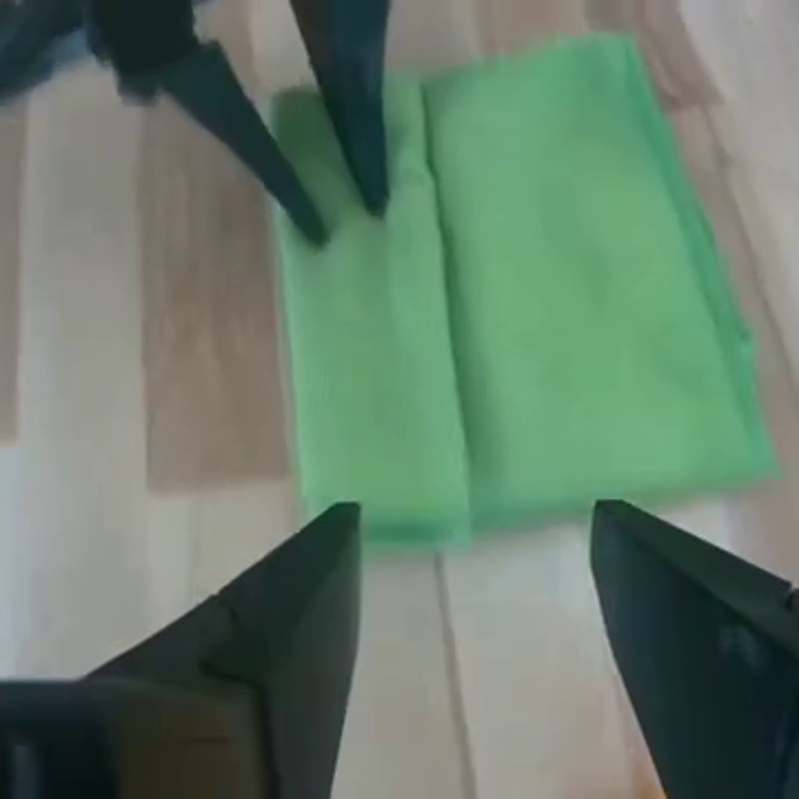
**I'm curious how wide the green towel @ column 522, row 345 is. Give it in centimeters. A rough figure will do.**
15 cm

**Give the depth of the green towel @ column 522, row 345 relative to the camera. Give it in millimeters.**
240 mm

